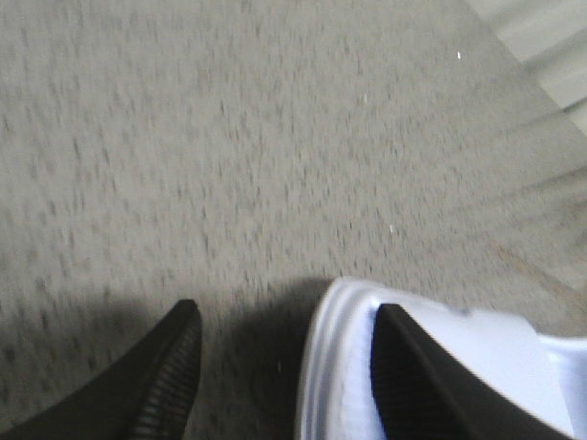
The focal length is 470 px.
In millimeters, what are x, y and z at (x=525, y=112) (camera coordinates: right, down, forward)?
(257, -120, 522)

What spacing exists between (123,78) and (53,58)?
0.023m

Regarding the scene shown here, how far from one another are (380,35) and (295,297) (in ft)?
0.701

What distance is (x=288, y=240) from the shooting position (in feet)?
0.664

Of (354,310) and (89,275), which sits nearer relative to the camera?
(89,275)

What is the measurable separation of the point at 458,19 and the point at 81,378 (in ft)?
1.511

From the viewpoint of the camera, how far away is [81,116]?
152mm

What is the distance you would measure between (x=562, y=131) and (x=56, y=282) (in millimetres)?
652

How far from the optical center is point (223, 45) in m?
0.208

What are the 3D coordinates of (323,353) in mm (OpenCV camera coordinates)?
(9, 42, 151)

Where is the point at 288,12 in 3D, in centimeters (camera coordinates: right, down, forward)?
(-0.3, -11.2, 25.2)

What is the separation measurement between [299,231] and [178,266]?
0.064 meters

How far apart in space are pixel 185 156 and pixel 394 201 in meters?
0.139

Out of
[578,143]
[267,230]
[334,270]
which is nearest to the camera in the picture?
[267,230]

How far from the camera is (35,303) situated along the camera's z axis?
0.420 feet

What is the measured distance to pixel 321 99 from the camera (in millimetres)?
251

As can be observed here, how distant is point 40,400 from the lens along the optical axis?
0.123 meters

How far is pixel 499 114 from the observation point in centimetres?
45.9

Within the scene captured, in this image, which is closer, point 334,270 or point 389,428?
point 389,428

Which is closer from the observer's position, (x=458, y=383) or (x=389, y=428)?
(x=458, y=383)

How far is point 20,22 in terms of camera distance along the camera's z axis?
5.73 inches

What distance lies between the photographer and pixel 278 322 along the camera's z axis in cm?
18.5

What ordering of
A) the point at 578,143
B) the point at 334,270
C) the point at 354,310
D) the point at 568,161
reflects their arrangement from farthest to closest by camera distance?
the point at 578,143, the point at 568,161, the point at 334,270, the point at 354,310
